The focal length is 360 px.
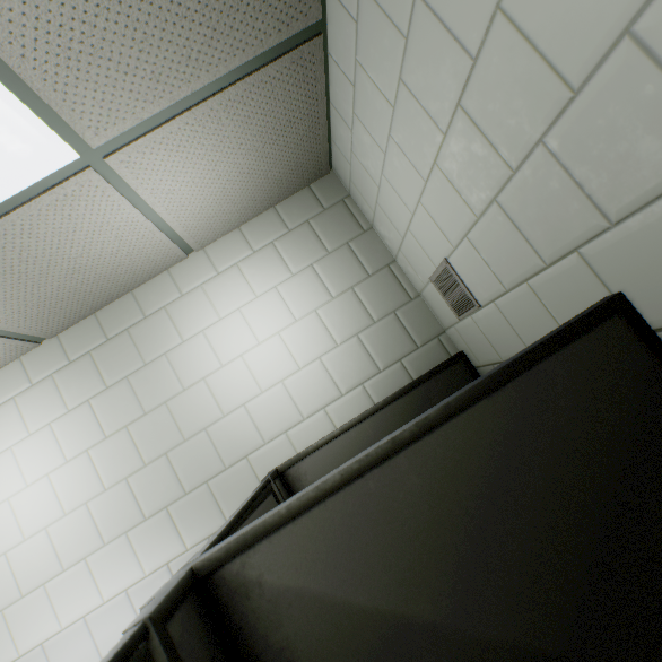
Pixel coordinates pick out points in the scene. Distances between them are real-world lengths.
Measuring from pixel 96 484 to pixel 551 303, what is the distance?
2324mm

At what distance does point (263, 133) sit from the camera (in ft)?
5.41

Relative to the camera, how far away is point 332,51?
56.9 inches

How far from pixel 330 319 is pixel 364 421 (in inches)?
23.8

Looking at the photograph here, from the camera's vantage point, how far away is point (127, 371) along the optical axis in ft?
6.74

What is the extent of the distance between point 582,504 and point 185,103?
5.57 ft

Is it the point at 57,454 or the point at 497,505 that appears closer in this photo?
the point at 497,505

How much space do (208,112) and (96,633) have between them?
2.55 metres

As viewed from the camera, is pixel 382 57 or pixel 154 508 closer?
pixel 382 57

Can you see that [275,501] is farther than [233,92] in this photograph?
Yes

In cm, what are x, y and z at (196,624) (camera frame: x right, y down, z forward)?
(-26, 57, 69)

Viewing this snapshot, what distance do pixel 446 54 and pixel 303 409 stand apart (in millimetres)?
1618

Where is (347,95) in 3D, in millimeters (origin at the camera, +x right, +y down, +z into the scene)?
(67, -994, 1540)

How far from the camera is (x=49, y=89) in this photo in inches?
40.5

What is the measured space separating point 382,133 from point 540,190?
2.51ft

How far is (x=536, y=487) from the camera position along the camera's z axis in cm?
79

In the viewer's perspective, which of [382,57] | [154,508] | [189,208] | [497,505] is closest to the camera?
[497,505]

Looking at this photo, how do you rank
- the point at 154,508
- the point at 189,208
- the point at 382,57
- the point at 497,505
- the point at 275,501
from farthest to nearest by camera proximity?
1. the point at 154,508
2. the point at 189,208
3. the point at 275,501
4. the point at 382,57
5. the point at 497,505

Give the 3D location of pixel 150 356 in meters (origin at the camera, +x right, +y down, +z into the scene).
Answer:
(-1.05, 0.15, 2.07)

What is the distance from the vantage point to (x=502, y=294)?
1.33m

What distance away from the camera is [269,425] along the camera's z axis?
1.98 m

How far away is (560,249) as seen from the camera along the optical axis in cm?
96

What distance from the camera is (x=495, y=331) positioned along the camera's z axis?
1.53 m
